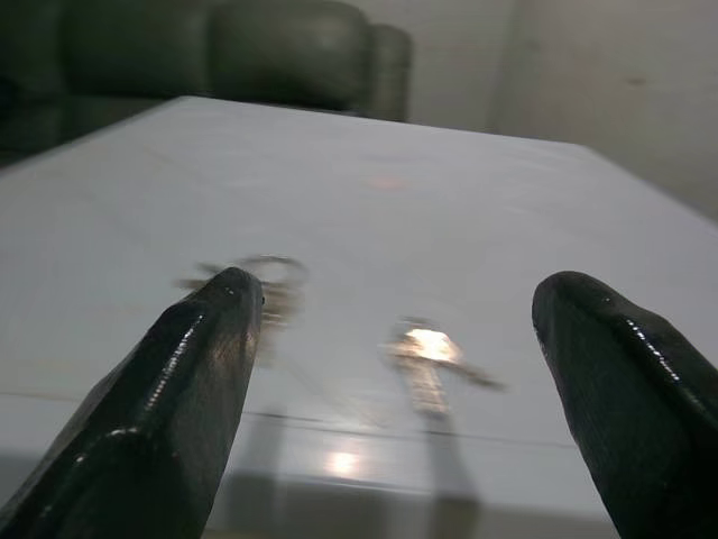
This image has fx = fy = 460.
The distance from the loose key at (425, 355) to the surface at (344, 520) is 10 cm.
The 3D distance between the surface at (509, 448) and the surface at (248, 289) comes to 17 cm.
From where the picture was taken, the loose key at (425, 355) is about 26 cm away.
